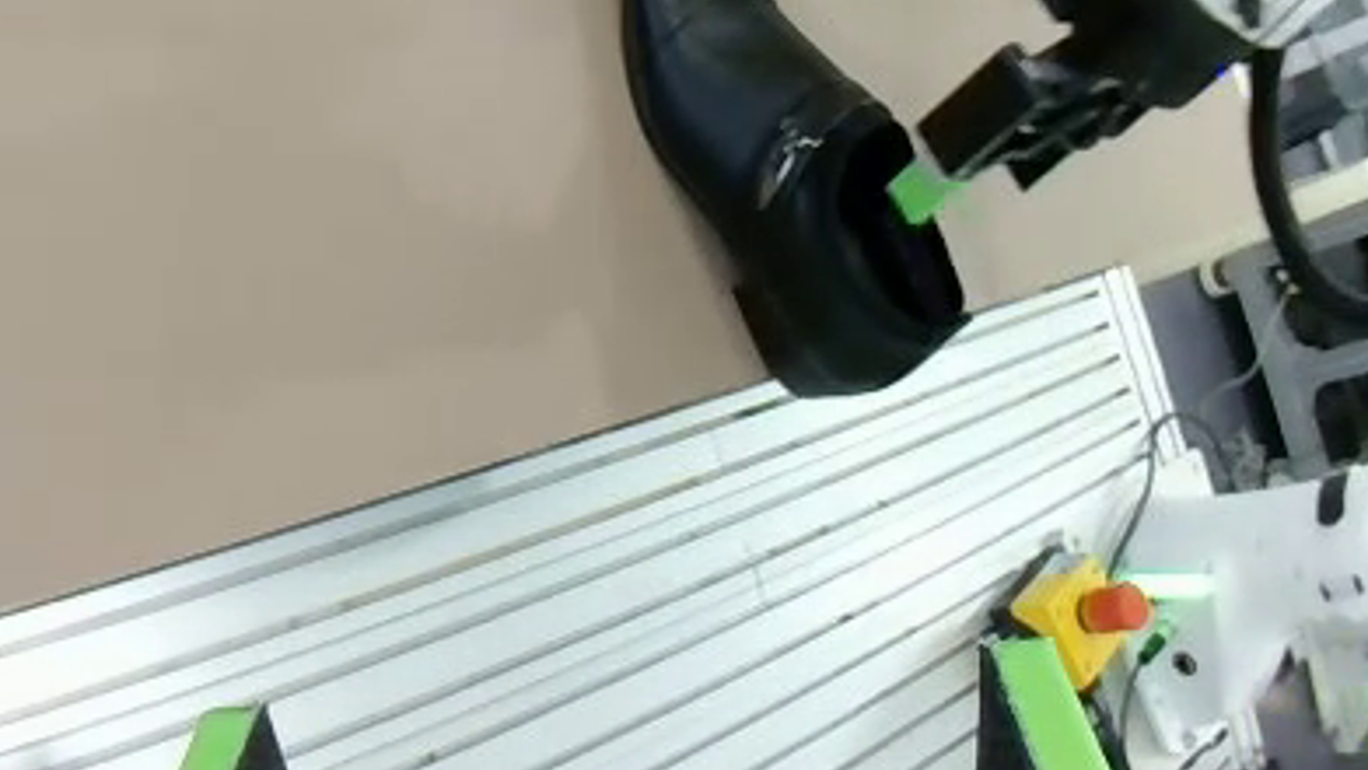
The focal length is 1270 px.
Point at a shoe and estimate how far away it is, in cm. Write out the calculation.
Pixel: (767, 138)
Endpoints: (683, 192), (865, 95)
Span in pixels = √((865 - 683)² + (192 - 95)²) = 206 px
Real span ≈ 10.2 cm
Distance = focal length × real span / span in pixels = 1270 × 10.2 / 206 = 62.9 cm
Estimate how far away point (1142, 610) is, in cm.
83.2
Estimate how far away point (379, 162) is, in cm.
54.3
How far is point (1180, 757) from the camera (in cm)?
95.8
